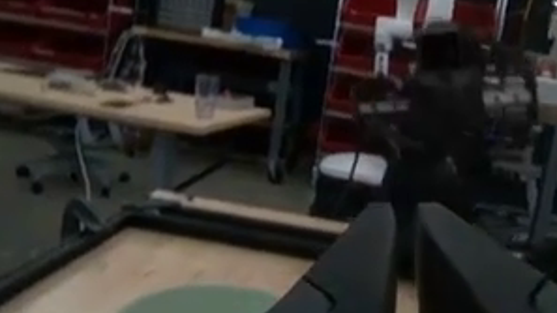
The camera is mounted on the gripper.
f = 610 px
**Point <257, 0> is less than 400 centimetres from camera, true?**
No.

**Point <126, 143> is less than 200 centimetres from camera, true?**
No.

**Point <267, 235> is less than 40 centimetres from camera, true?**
No.

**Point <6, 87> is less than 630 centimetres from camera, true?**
Yes.

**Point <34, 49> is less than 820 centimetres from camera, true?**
Yes.

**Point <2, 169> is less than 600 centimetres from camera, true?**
Yes.

